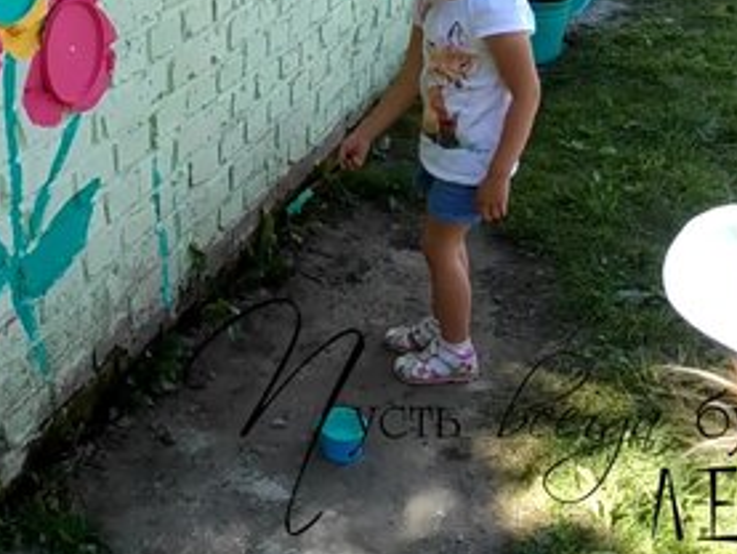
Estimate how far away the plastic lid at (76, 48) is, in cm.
251.8
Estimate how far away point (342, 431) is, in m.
2.760
